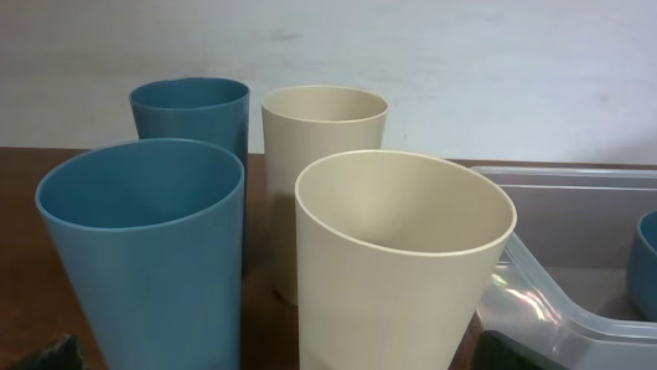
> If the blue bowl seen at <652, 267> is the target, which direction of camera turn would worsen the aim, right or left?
left
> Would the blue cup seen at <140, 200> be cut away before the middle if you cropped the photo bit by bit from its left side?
yes
